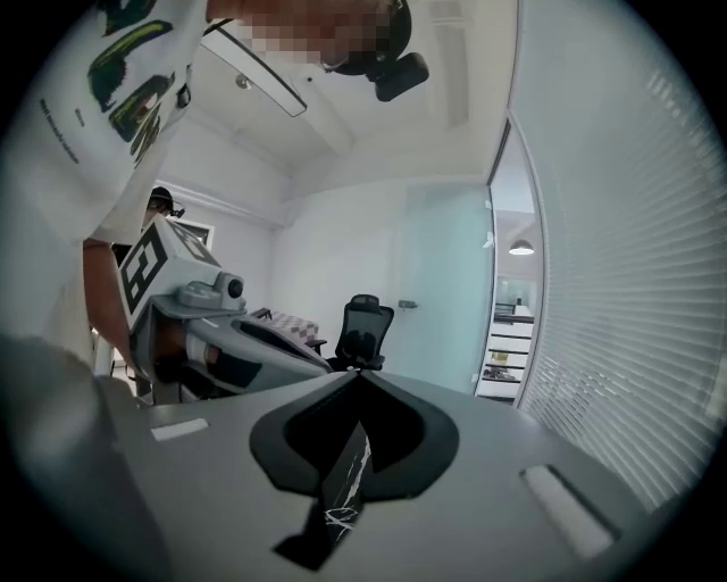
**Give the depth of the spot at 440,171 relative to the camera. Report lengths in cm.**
167.4

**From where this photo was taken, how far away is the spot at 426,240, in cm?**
173.1

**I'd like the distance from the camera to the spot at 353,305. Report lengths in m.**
1.694

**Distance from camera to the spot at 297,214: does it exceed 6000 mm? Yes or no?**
no

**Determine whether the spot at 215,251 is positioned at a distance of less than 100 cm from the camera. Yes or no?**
no

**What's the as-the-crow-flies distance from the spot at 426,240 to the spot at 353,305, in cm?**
103.0

